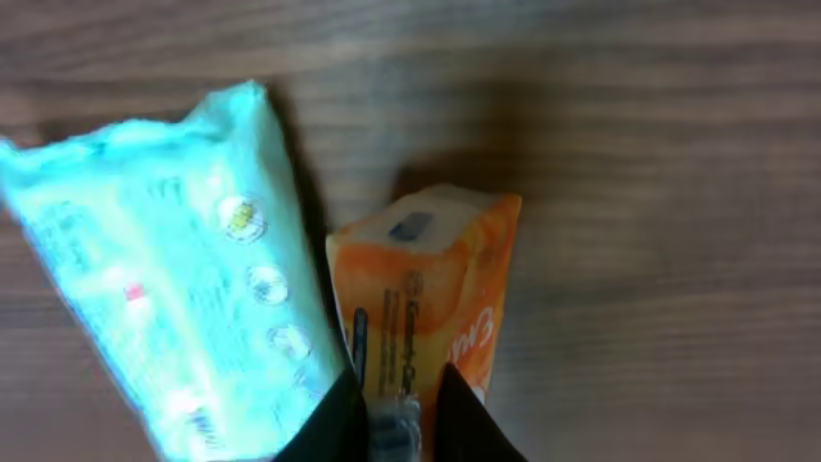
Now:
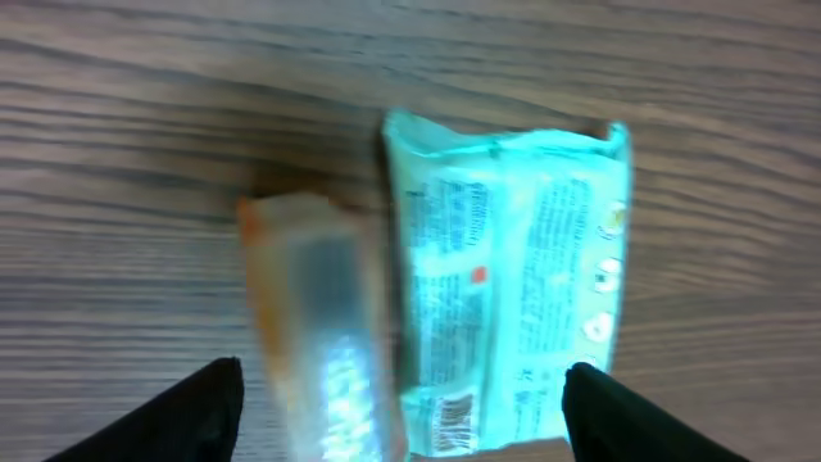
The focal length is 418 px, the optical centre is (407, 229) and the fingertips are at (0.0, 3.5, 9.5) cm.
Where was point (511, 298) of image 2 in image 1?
[175, 317]
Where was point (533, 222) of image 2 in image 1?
[145, 234]
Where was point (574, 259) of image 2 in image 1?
[216, 271]
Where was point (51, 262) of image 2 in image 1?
out of view
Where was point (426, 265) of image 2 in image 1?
[75, 287]
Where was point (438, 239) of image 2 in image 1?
[65, 261]
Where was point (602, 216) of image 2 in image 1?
[220, 217]
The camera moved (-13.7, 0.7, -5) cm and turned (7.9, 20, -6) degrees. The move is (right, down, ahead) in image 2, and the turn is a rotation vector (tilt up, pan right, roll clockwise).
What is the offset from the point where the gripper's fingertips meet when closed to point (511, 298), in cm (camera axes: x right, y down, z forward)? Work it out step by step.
Match in image 1: (175, 317)
Lens distortion: small
Without the rotation = (175, 317) rotated by (-7.9, -20, 6) degrees = (-110, 378)
Disparity in x = -110 - 511 = -621 px
Pixels from centre = -110 - 407 = -517 px
Depth = (focal length × move right - pixels from centre × move ahead) / disparity = (418 × (-13.7) - (-517) × (-5)) / (-621) = (-5726.6 - 2585) / (-621) = -8311.6 / (-621) = 13.4 cm
Right of the camera = (x - centre x) × depth / focal length = (511 - 407) × 13.4 / 418 = 3.3 cm
Down from the camera = (y - centre y) × depth / focal length = (298 - 229) × 13.4 / 418 = 2.2 cm
From the fingertips = (right, down, depth) - fingertips = (3.3, 2.2, 13.4) - (0.0, 3.5, 9.5) = (3.3, -1.3, 3.9) cm
Between the fingers? no
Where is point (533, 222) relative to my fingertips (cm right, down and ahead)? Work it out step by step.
Match in image 1: (145, 234)
Lens distortion: small
Without the rotation = (145, 234) rotated by (-7.9, -20, 6) degrees = (-135, 258)
Disparity in x = -135 - 533 = -668 px
Pixels from centre = -135 - 407 = -542 px
Depth = (focal length × move right - pixels from centre × move ahead) / disparity = (418 × (-13.7) - (-542) × (-5)) / (-668) = (-5726.6 - 2710) / (-668) = -8436.6 / (-668) = 12.6 cm
Right of the camera = (x - centre x) × depth / focal length = (533 - 407) × 12.6 / 418 = 3.8 cm
Down from the camera = (y - centre y) × depth / focal length = (222 - 229) × 12.6 / 418 = -0.2 cm
From the fingertips = (right, down, depth) - fingertips = (3.8, -0.2, 12.6) - (0.0, 3.5, 9.5) = (3.8, -3.7, 3.1) cm
Between the fingers? no
